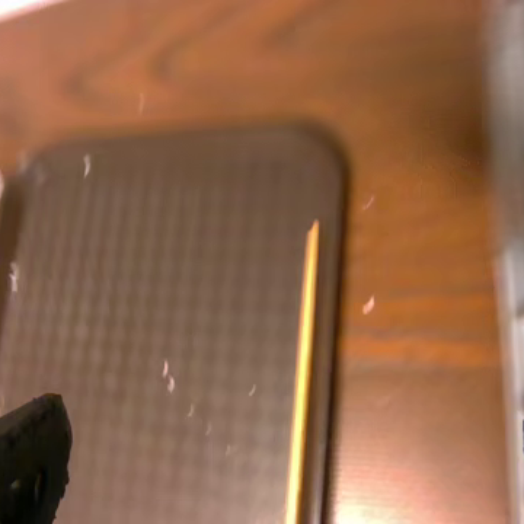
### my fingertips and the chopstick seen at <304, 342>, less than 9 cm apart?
no

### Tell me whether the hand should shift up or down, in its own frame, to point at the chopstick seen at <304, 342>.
down

